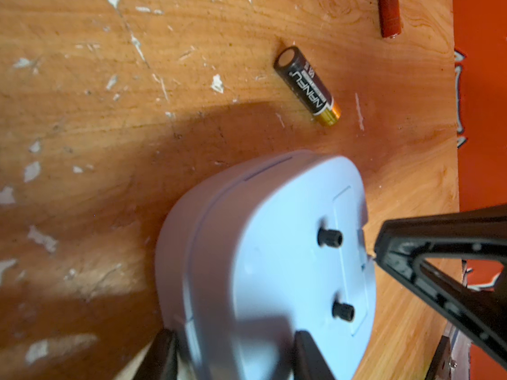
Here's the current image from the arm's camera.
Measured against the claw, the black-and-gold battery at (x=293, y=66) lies right.
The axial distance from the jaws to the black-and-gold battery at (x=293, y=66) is 8.8 centimeters.
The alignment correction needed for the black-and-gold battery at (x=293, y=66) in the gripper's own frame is 2.4 centimeters right and 6.6 centimeters up.
